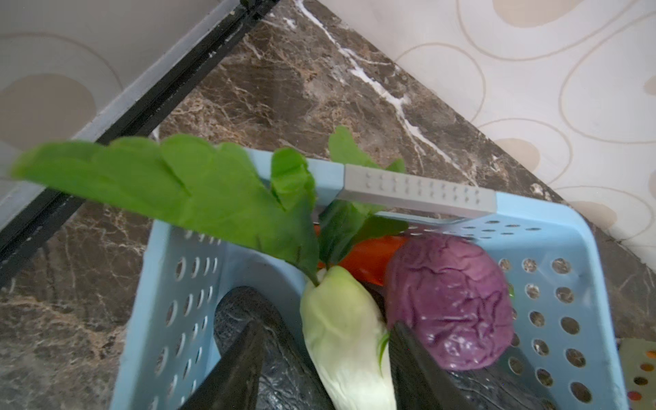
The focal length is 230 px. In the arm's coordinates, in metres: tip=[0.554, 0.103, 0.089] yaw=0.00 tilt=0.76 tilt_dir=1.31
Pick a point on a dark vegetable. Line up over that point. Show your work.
Dark vegetable: pixel (280, 341)
Spot straight below the gripper: (314, 328)
Gap right in the picture ≈ -0.014 m
Gap up in the picture ≈ -0.010 m
Picture right, in the arm's axes = (cos(yaw), sin(yaw)) = (cos(0.00), sin(0.00)) = (1.000, 0.000)
Picture up, in the arm's axes = (-sin(yaw), cos(yaw)) = (0.000, 1.000)
Move = gap right * picture right + gap up * picture up = -0.014 * (1.000, 0.000) + (-0.010) * (0.000, 1.000) = (-0.014, -0.010) m
Target = tip + move = (0.554, 0.103) + (-0.014, -0.010) = (0.540, 0.093) m
Length of the move = sqrt((-0.014)^2 + (-0.010)^2) = 0.017 m
Lined up before the move (within 0.02 m)? 0.017 < 0.02, so yes
